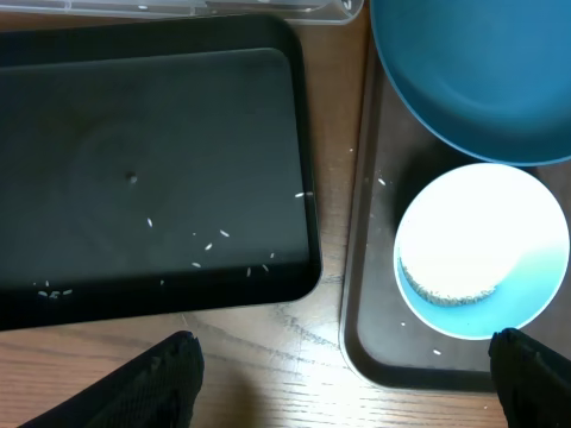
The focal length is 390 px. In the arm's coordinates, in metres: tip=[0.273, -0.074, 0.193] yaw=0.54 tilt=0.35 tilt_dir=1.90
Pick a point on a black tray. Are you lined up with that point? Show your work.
Black tray: pixel (135, 120)
Going straight down, the gripper lands at: (321, 231)
Gap right in the picture: about -0.136 m
Gap up in the picture: about 0.080 m
Picture right, in the arm's axes = (cos(yaw), sin(yaw)) = (cos(0.54), sin(0.54)) = (0.858, 0.514)
Picture up, in the arm's axes = (-sin(yaw), cos(yaw)) = (-0.514, 0.858)
Move = gap right * picture right + gap up * picture up = -0.136 * (0.858, 0.514) + 0.080 * (-0.514, 0.858) = (-0.158, -0.001) m
Goal = tip + move = (0.273, -0.074) + (-0.158, -0.001) = (0.115, -0.075) m
Length of the move = sqrt((-0.158)^2 + (-0.001)^2) = 0.158 m
Lined up (within 0.02 m)? 0.158 >= 0.02, so no
